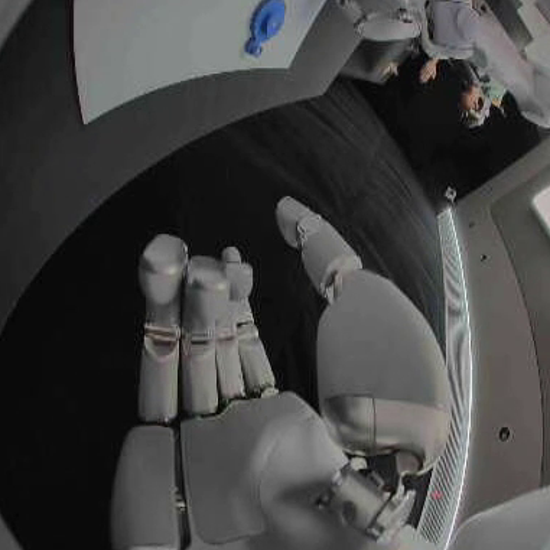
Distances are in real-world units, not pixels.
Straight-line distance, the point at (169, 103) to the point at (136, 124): 0.050 m.
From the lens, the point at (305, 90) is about 0.520 m away.
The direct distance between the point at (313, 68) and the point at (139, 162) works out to 0.504 m.
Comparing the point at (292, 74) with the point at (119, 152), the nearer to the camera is the point at (119, 152).
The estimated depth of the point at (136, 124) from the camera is 0.172 m.
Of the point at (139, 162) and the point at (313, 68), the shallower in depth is the point at (139, 162).
